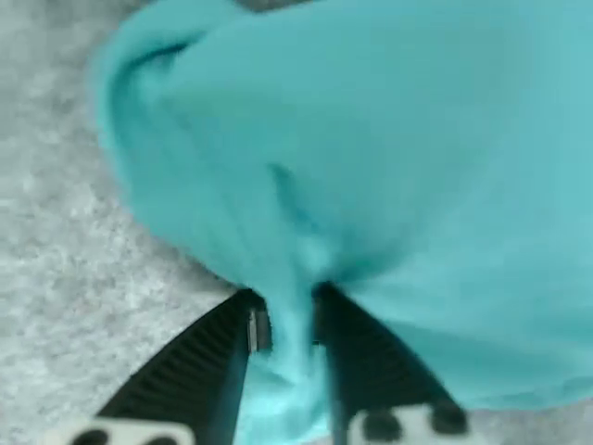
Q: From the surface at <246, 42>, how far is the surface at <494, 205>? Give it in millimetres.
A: 64
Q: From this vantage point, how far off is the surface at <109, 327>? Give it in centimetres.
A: 10.8
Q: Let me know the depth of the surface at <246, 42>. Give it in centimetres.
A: 6.8
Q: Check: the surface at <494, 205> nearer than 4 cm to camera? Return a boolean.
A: false
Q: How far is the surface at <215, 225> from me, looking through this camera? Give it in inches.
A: 3.5
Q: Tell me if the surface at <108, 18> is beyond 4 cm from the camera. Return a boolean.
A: true
